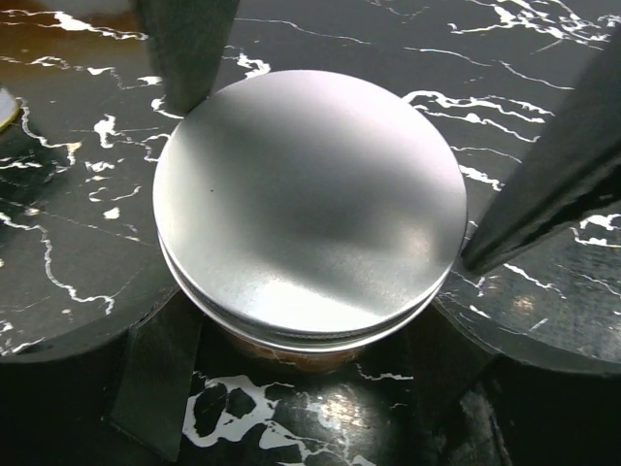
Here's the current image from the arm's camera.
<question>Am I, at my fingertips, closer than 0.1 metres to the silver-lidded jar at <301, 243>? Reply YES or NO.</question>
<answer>YES</answer>
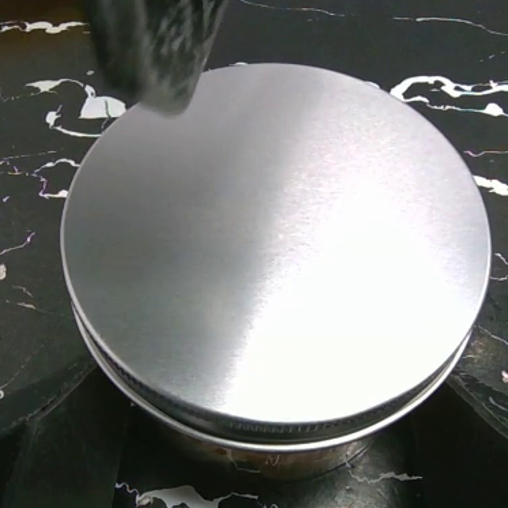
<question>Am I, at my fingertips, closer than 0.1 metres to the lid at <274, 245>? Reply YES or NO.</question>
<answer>YES</answer>
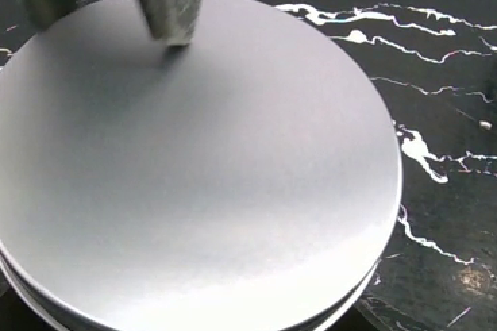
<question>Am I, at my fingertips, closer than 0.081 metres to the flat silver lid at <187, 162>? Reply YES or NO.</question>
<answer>YES</answer>
